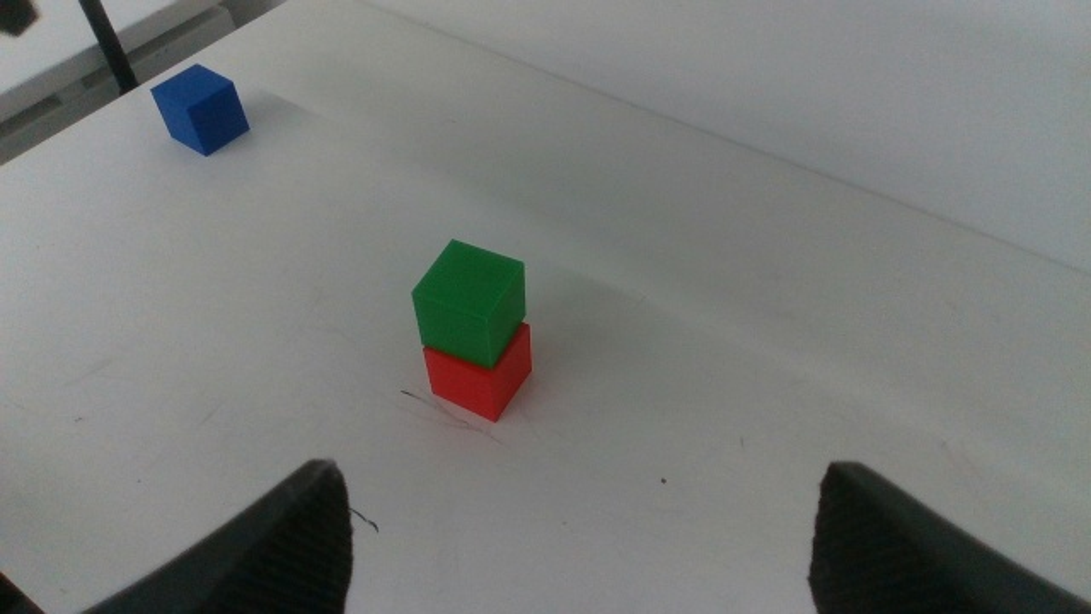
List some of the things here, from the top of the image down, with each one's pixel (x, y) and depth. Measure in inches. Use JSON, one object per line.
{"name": "blue cube", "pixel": [200, 108], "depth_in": 25.8}
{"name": "green cube", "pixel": [469, 304], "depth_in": 17.5}
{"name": "red cube", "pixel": [481, 391], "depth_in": 19.5}

